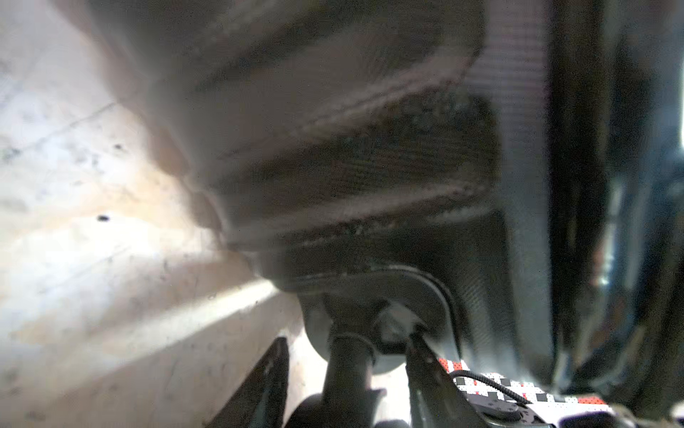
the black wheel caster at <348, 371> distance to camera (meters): 0.084
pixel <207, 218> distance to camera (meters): 0.087
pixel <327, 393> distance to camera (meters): 0.080
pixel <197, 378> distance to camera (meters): 0.075
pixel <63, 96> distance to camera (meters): 0.054
